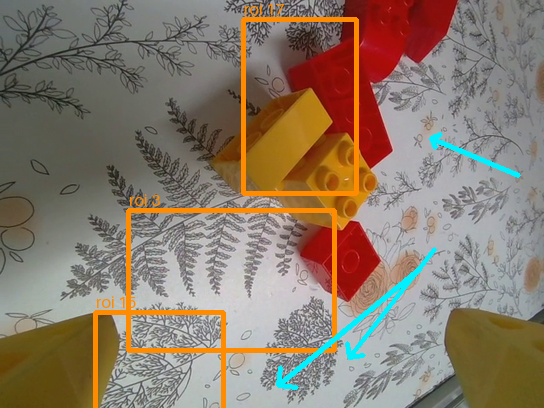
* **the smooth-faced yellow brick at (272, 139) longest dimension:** 55 mm.
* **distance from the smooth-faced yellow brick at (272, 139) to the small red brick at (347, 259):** 80 mm.
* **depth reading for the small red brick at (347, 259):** 176 mm.
